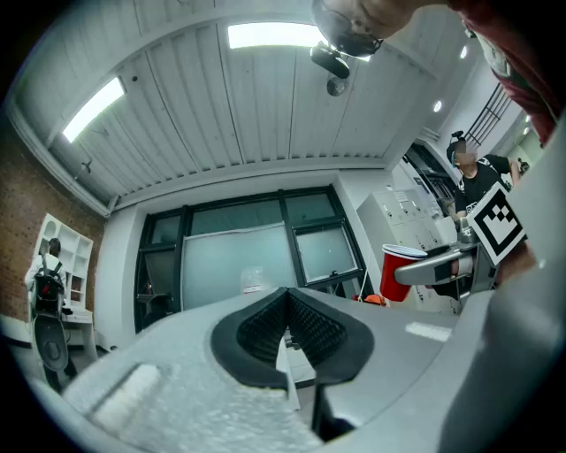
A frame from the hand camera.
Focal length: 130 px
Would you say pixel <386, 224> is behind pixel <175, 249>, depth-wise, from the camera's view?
no

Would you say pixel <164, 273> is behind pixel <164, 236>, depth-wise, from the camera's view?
no

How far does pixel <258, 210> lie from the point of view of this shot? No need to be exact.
7ft

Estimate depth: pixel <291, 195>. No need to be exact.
7ft

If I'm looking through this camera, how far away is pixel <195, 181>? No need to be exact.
6ft

